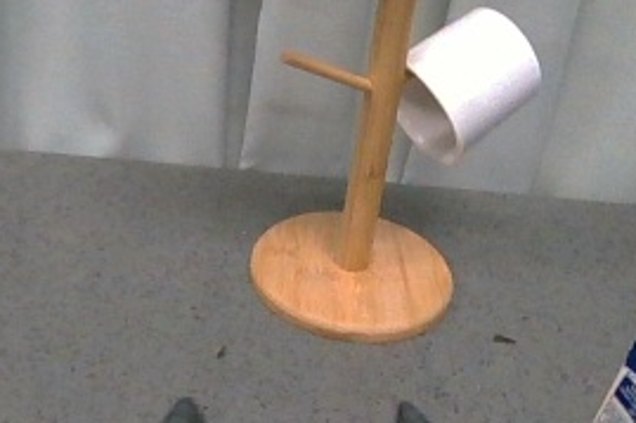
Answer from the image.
Is the width of the cup greater than 100 mm? (Y/N)
=> N
To get the cup to the horizontal middle of the wrist-camera image, which way does it need to be moved sideways?
=> left
